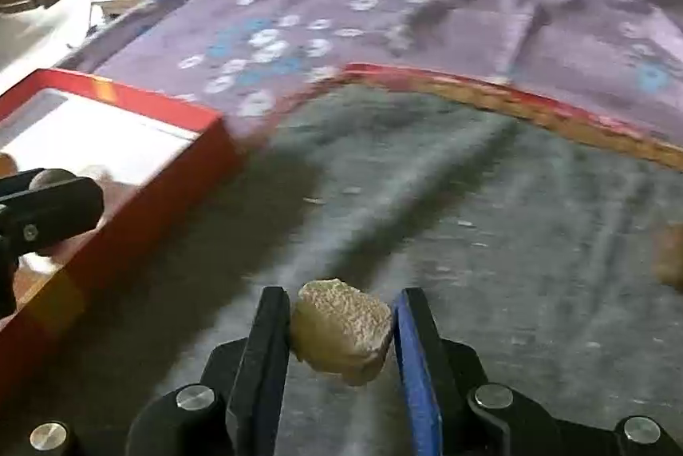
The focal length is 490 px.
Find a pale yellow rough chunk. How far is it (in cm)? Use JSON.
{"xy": [339, 327], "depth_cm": 11.2}
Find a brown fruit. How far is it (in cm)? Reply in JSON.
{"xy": [681, 259], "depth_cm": 15.7}
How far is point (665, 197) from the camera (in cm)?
19.3
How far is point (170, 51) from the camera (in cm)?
39.8
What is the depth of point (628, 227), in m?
0.190
